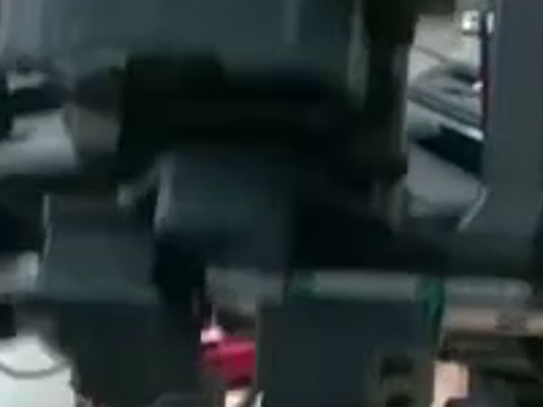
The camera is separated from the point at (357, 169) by 16 centimetres.
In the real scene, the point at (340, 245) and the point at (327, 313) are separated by 2 centimetres, point to point.
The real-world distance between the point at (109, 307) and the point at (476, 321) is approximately 7 centimetres.
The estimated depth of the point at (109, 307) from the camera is 15 centimetres.
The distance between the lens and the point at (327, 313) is 14 centimetres.
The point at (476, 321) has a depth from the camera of 16 centimetres.
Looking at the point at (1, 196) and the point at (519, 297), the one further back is the point at (1, 196).
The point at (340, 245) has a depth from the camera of 16 centimetres.
